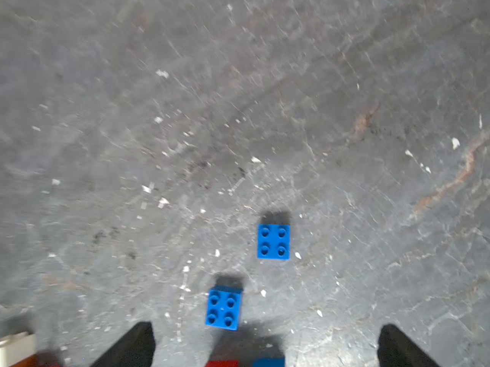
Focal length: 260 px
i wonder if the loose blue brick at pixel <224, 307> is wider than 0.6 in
Yes

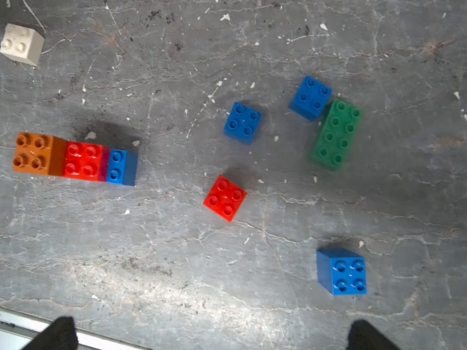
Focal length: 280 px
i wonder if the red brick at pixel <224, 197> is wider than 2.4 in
No

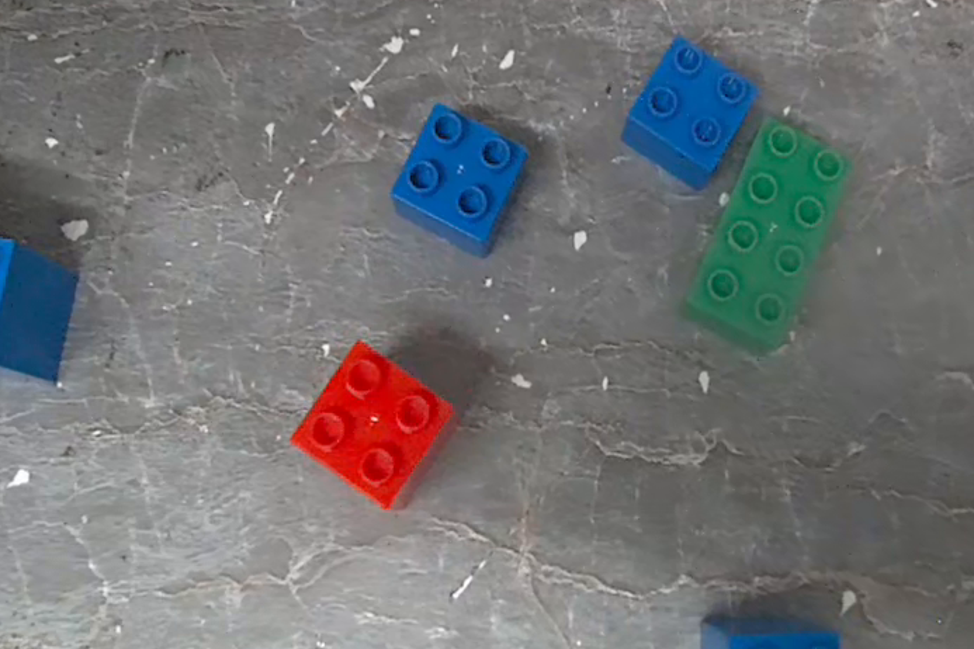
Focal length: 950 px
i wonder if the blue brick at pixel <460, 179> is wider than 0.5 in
Yes

